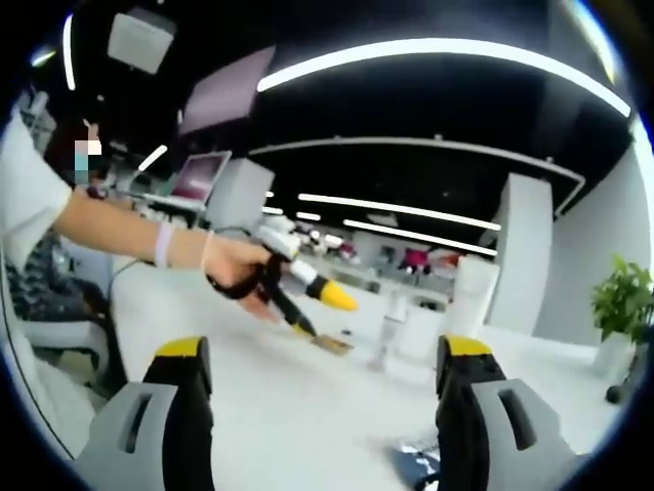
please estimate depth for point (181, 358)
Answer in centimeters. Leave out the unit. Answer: 7.5
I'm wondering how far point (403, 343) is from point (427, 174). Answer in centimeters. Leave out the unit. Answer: 364.2
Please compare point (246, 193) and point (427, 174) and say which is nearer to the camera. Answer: point (427, 174)
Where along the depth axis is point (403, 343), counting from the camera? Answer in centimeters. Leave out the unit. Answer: 42.2
